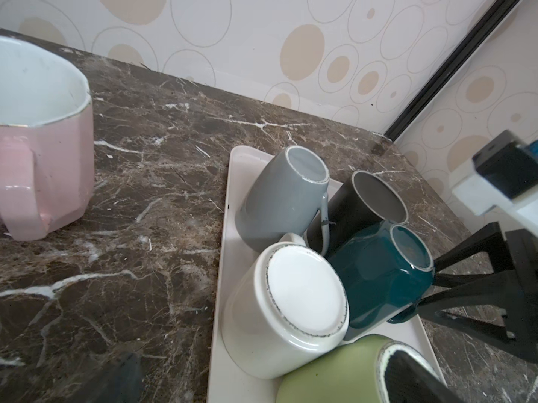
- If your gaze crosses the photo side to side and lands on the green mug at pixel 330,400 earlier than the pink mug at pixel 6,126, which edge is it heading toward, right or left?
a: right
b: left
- b
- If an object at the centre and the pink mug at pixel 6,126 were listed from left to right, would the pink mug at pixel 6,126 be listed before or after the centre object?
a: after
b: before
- b
